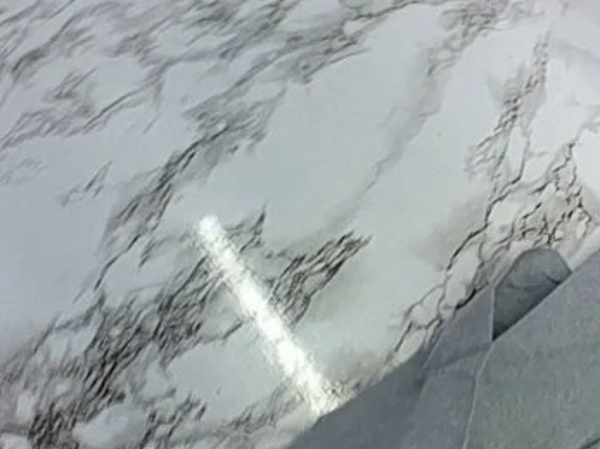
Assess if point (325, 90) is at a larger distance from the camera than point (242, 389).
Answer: Yes.
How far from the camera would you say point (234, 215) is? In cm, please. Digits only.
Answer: 30.9
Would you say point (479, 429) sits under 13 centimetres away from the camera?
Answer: No.
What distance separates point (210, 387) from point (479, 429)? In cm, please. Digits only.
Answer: 13.6
